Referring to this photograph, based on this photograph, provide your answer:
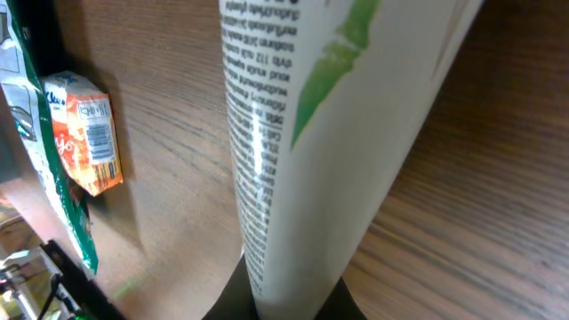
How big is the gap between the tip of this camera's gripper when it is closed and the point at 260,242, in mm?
37

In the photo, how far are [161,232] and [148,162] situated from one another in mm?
59

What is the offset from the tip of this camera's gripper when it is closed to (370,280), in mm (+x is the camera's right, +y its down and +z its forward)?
(35, 13, 18)

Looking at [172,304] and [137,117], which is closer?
[137,117]

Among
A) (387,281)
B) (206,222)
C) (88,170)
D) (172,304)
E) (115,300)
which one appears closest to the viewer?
(387,281)

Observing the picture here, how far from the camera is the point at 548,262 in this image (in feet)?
0.248

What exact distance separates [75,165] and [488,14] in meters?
0.240

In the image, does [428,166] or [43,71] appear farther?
[43,71]

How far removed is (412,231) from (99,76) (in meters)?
0.208

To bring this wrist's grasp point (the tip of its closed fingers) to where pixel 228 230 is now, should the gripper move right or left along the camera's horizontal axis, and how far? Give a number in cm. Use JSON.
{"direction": "left", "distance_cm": 2.9}

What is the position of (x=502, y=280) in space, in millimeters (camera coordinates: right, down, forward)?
(65, 36, 84)

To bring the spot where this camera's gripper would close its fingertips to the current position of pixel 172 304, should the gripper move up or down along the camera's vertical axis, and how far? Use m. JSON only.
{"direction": "down", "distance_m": 0.095}

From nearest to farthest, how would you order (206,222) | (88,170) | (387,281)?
(387,281) < (206,222) < (88,170)

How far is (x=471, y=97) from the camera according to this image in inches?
2.89

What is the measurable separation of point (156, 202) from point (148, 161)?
0.032 meters

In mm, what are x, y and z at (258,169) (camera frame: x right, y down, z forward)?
(-5, 2, 57)

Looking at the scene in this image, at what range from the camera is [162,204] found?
200 millimetres

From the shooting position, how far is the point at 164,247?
0.223m

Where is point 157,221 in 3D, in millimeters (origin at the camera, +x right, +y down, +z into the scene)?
(-92, 47, 214)

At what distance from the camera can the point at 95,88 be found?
7.41 inches

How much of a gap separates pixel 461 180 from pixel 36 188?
22.34 inches

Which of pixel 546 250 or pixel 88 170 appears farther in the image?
pixel 88 170

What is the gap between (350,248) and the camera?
0.211 ft

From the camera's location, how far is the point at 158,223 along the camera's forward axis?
0.699ft

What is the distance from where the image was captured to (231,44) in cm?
5.4

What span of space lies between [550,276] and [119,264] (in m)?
0.353

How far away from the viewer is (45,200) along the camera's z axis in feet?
1.425
